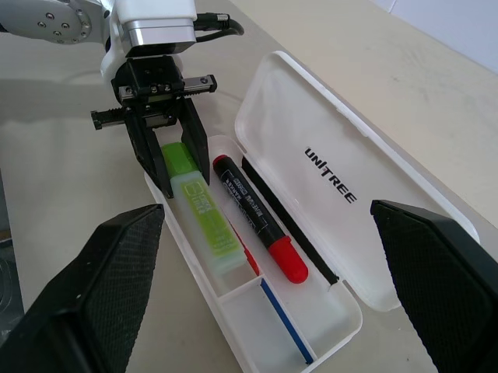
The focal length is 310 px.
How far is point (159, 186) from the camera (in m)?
0.232
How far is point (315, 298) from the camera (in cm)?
23.7
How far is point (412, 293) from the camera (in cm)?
7.8
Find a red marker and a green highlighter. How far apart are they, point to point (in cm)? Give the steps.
Red marker: pixel (272, 236), depth ≈ 23.2 cm
Green highlighter: pixel (212, 235), depth ≈ 22.0 cm
Difference in the image plane ≈ 4.5 cm
Depth difference = 23.2 - 22.0 = 1.2 cm
Distance = √(difference in the image plane² + depth difference²) = √(4.5² + 1.2²) = 4.7 cm
